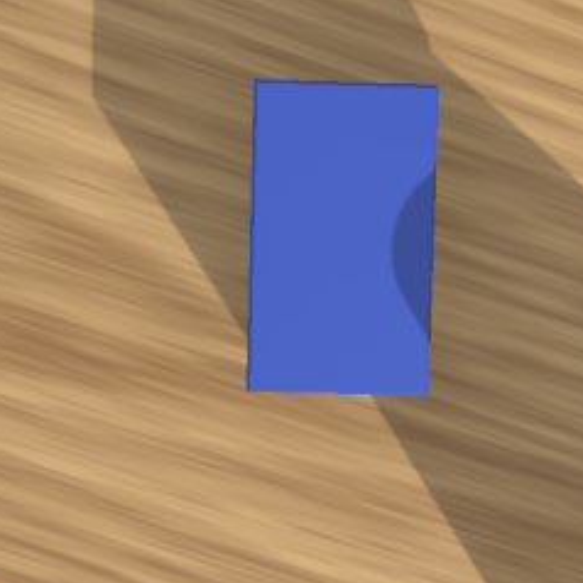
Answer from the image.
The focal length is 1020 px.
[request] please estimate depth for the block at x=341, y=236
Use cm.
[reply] ~18.5 centimetres
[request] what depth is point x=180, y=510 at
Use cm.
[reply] ~23.7 centimetres
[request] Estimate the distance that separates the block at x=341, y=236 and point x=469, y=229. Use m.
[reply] ~0.055 metres
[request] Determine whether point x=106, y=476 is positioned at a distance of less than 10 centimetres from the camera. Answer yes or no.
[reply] no
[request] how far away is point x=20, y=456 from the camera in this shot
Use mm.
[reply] ~235 millimetres
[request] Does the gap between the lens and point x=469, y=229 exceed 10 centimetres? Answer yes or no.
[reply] yes
